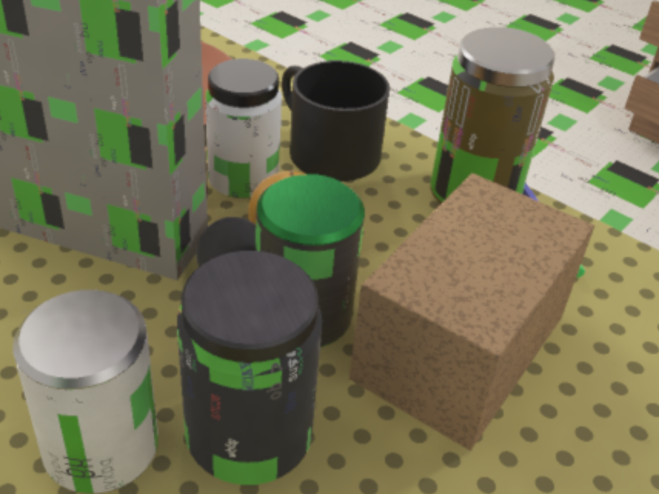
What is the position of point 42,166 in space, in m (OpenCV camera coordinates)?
(-0.219, -0.061, 0.615)

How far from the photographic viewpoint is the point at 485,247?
559 mm

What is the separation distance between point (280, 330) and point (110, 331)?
0.099m

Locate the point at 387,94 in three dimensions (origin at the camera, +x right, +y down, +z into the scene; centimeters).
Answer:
(5.1, -13.6, 73.1)

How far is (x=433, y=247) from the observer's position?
0.556m

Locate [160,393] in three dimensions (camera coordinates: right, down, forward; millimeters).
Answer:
(-116, 101, 567)

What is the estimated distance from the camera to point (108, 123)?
565 mm

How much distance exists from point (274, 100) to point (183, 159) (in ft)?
0.394

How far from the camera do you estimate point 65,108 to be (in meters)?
0.569

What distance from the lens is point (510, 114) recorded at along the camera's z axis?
652mm

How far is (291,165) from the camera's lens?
773mm

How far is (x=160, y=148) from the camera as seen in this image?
1.852ft

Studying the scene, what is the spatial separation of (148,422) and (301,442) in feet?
0.309

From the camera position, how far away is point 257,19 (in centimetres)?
281.0

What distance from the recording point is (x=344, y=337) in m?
0.617

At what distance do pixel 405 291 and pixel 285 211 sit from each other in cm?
9.7

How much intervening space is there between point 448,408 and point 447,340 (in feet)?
0.191
